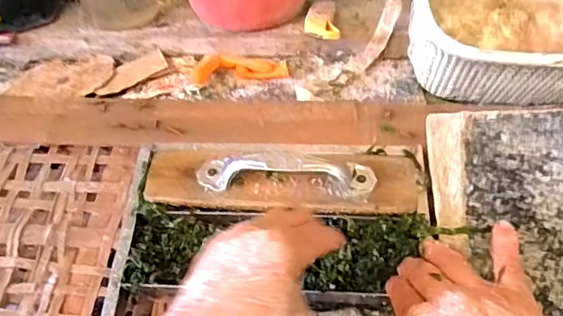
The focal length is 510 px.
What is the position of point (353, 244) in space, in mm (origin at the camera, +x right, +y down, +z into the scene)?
(56, 68, 394)

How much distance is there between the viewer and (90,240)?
0.428 m

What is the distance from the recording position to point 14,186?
0.470m

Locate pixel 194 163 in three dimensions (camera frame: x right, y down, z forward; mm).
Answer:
(-75, 5, 433)

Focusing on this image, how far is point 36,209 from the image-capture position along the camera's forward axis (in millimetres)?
458

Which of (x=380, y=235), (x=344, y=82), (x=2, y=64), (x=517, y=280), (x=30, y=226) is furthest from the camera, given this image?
(x=2, y=64)

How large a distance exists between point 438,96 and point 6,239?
447 millimetres

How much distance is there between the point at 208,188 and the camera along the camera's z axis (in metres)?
0.413

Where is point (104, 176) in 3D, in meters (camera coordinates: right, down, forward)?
(-0.164, 0.018, 0.469)

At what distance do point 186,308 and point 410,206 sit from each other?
20.6cm

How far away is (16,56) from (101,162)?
27.8cm

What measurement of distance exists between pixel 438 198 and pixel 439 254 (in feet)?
0.219

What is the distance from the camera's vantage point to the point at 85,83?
59.7 centimetres

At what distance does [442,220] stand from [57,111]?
1.279ft

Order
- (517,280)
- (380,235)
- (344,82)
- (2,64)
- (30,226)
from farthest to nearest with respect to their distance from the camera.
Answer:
(2,64), (344,82), (30,226), (380,235), (517,280)

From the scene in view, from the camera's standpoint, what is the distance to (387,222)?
1.295ft

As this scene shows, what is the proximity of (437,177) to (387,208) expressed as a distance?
50 mm

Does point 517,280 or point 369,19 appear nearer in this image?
point 517,280

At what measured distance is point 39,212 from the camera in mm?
457

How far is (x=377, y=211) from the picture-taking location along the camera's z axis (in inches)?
15.57

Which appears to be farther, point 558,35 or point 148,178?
point 558,35

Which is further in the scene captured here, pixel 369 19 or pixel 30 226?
pixel 369 19

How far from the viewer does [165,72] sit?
0.600 meters
